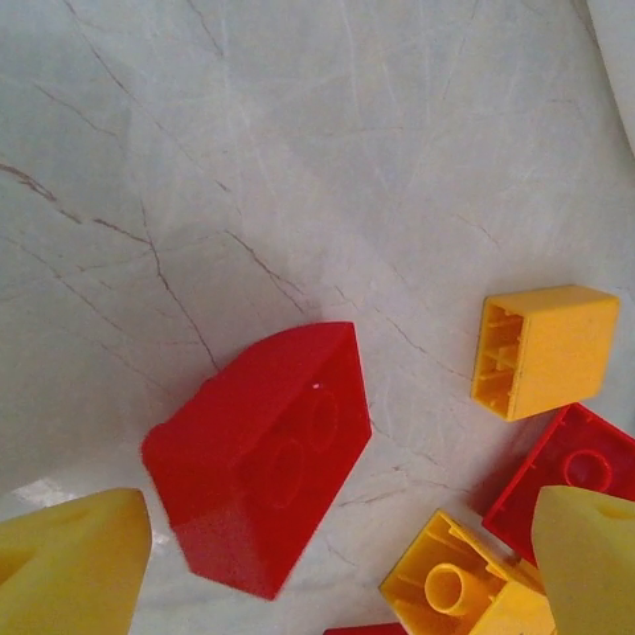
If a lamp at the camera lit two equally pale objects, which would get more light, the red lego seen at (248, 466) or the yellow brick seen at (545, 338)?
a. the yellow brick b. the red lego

b

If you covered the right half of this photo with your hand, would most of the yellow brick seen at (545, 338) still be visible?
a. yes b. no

b

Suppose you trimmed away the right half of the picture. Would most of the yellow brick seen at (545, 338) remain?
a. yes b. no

b

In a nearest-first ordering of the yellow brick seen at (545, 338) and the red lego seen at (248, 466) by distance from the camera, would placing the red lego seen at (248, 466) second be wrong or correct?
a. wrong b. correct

a

